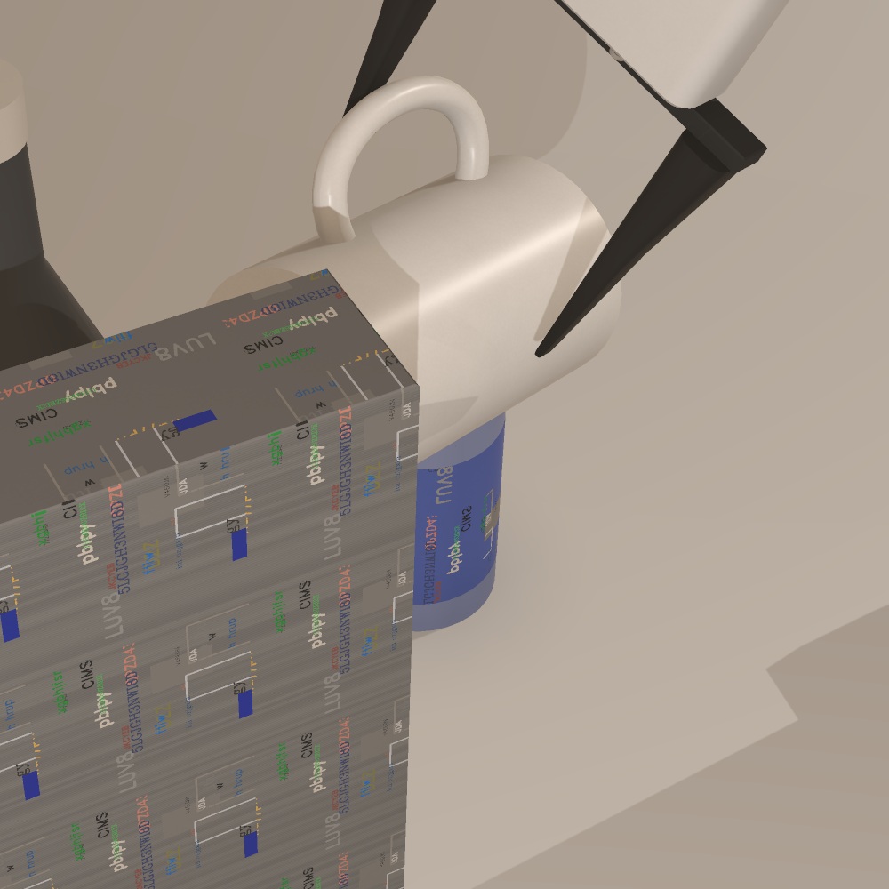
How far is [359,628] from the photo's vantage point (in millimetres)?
653

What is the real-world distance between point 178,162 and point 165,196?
0.087ft

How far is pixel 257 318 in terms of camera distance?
0.620 m

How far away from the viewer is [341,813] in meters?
0.703

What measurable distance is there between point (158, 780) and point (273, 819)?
48mm

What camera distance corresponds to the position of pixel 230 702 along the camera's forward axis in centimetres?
64.6

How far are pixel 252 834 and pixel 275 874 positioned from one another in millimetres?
23

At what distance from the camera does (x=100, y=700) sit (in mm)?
620

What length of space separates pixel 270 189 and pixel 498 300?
43.6 centimetres

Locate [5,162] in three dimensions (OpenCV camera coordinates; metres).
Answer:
(-0.120, -0.077, 0.677)

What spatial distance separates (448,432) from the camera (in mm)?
712

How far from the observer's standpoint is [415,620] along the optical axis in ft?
3.060

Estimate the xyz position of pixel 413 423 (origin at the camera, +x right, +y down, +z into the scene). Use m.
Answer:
(-0.008, -0.005, 0.612)

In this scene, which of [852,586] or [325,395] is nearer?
[325,395]

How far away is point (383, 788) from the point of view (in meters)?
0.706

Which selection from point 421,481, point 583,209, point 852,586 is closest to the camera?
point 583,209

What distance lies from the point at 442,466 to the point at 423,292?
19.0 centimetres

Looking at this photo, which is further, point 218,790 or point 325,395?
point 218,790

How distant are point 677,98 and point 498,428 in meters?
0.268

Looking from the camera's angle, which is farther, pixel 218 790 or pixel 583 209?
pixel 583 209

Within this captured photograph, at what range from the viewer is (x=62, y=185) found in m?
1.131

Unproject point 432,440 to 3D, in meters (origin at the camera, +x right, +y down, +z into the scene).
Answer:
(-0.003, -0.001, 0.705)

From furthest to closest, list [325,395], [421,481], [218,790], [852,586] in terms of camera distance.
[852,586] > [421,481] > [218,790] > [325,395]
